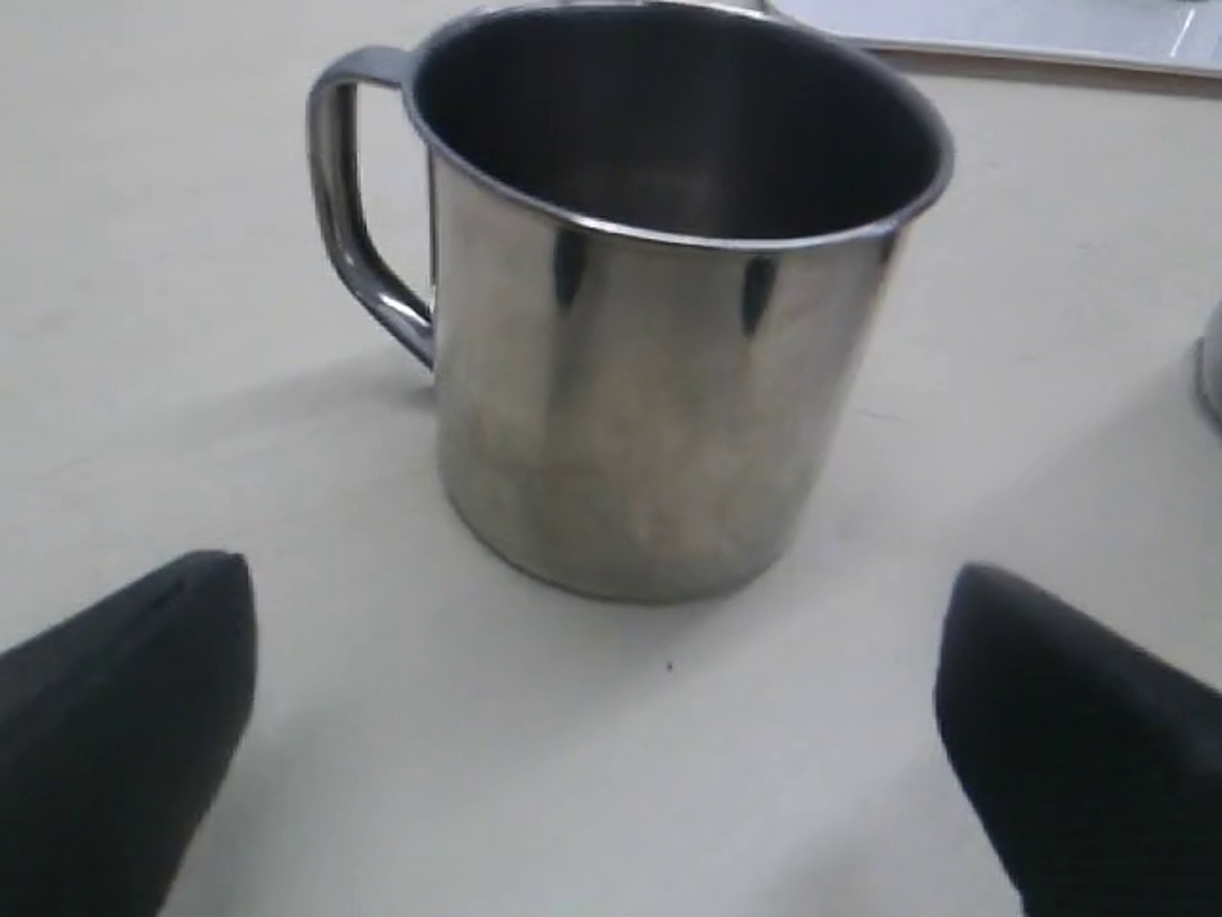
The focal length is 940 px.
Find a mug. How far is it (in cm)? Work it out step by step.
Location: (676, 190)
Endpoints: (310, 141), (849, 380)
Size in the image = sqrt((849 - 310)**2 + (380 - 141)**2) = 590 px
True size ~ 11.0 cm
Depth = focal length * true size / size in the image = 940 * 11.0 / 590 = 17.5 cm
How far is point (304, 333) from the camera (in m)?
0.216
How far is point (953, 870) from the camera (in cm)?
14.0
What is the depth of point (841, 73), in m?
0.164
